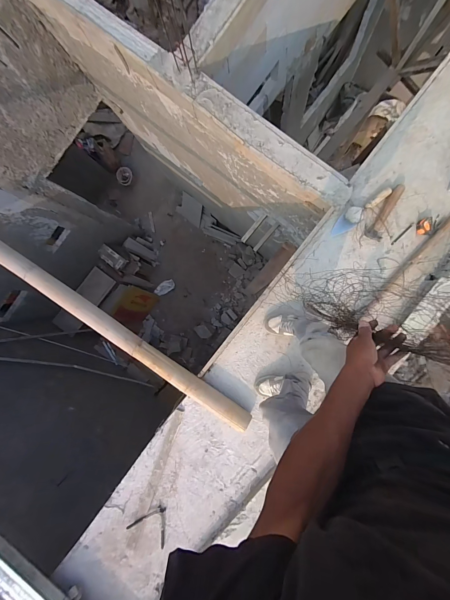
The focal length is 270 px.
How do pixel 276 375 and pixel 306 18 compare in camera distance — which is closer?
pixel 276 375

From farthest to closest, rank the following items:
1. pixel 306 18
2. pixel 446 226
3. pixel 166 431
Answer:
1. pixel 306 18
2. pixel 166 431
3. pixel 446 226

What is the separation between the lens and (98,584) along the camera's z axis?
145.9 cm

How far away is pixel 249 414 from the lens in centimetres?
131.8

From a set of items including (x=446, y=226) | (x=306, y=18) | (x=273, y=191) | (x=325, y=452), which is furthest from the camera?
(x=306, y=18)

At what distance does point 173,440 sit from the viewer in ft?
4.696

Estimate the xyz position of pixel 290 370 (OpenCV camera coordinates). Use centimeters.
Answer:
(32.5, 34.9, 134.7)

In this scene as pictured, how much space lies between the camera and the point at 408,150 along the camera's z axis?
4.058 ft

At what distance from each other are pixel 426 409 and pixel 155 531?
5.322 feet

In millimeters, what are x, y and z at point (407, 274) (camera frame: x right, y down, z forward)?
(837, -119, 1252)

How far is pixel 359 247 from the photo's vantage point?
125.6 centimetres

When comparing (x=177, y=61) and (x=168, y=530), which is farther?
(x=168, y=530)

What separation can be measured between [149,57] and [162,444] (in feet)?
6.445

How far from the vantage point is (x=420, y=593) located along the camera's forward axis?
0.539 feet

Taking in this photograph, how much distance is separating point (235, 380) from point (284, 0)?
2211mm

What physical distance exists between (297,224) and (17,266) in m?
1.711

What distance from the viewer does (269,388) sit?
130.0 centimetres

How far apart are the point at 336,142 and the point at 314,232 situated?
1.612m

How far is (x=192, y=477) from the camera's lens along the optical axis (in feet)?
4.733

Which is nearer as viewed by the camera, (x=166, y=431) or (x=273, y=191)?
(x=166, y=431)

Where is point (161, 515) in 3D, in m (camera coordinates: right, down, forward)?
(-0.342, 1.157, 1.468)

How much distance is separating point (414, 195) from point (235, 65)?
1259mm

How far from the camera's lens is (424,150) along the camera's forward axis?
4.029 feet
